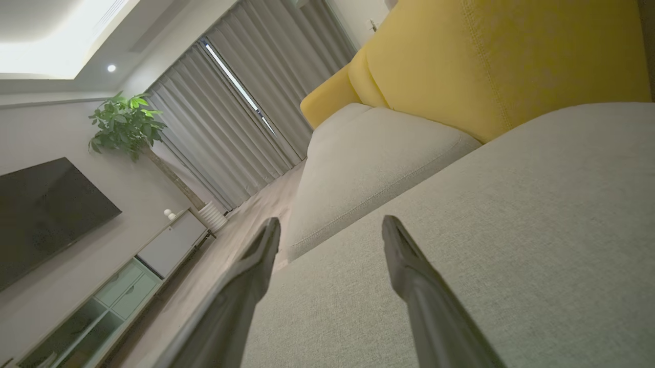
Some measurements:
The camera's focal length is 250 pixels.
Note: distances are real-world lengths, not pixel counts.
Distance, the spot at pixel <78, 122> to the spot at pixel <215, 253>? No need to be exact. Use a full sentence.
The actual distance between the spot at pixel <78, 122> and the spot at pixel <215, 253> is close to 2.1 m.
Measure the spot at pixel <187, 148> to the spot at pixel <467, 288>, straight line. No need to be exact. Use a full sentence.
The estimated distance from the spot at pixel <467, 288> to the spot at pixel <187, 148> is 4.2 m.
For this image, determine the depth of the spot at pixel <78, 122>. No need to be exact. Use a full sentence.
Measured from the camera, the spot at pixel <78, 122> is 2.6 m away.
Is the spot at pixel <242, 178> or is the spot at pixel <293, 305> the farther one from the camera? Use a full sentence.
Of the pair the spot at pixel <242, 178> and the spot at pixel <293, 305>, the one farther out is the spot at pixel <242, 178>.
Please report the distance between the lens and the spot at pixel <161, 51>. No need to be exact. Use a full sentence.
The camera is separated from the spot at pixel <161, 51> by 3.2 m.
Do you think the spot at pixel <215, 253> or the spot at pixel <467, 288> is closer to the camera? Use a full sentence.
Between the spot at pixel <215, 253> and the spot at pixel <467, 288>, the lens is nearest to the spot at pixel <467, 288>.
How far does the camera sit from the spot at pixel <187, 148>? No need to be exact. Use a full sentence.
The estimated depth of the spot at pixel <187, 148> from the camera is 3.7 m.
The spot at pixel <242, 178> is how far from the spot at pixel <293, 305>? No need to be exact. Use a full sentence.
The spot at pixel <242, 178> lies at a distance from the spot at pixel <293, 305> of about 3.7 m.
